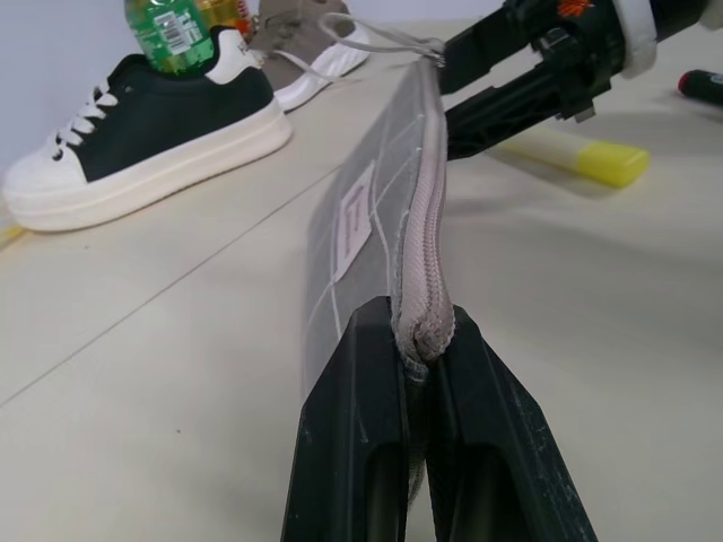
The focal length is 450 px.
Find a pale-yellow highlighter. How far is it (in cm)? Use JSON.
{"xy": [572, 156], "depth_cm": 28.5}
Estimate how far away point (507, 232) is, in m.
0.25
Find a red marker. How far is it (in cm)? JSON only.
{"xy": [699, 86], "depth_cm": 32.2}
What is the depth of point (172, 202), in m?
0.39
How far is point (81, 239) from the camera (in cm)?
37.2
